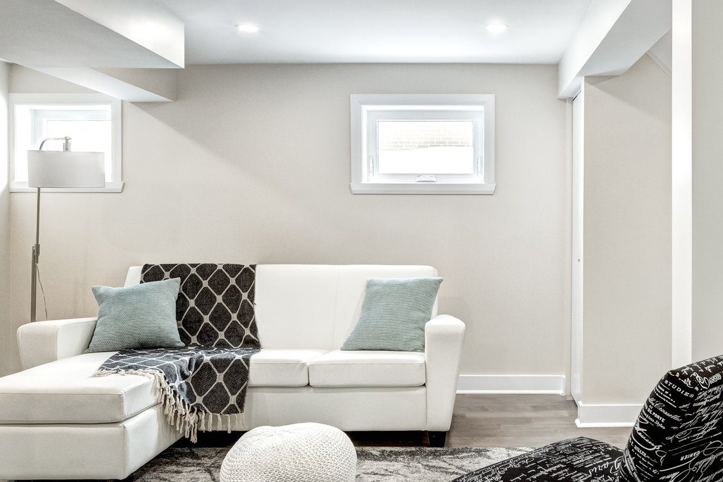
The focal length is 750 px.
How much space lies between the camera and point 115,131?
5.63 metres

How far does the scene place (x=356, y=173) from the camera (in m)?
5.44

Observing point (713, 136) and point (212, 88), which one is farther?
point (212, 88)

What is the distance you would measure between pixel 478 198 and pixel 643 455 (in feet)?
12.6

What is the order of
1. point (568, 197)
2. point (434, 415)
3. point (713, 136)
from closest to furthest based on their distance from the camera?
1. point (713, 136)
2. point (434, 415)
3. point (568, 197)

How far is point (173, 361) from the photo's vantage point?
13.6 feet

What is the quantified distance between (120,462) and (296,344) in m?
1.60

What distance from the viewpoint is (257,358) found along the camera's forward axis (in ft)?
14.0

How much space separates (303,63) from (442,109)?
1058mm

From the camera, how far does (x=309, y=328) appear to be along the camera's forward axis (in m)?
4.91

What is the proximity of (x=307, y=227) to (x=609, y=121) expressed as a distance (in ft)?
7.47

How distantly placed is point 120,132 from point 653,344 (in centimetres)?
398

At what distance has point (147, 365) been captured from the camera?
4.00m

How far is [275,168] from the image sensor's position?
5.53m

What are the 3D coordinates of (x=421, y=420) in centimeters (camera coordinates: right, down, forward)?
(35, 99, 415)

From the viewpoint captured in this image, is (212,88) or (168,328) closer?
(168,328)

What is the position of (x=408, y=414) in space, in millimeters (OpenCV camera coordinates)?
(277, 951, 4154)

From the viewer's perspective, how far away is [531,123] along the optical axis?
527cm

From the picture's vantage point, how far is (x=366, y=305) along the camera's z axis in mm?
4637

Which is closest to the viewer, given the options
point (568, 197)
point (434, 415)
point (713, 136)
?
point (713, 136)

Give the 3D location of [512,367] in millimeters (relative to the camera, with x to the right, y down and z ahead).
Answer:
(1103, 909, 5334)

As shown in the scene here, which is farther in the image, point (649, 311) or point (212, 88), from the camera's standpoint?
point (212, 88)

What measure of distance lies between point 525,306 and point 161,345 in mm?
2451
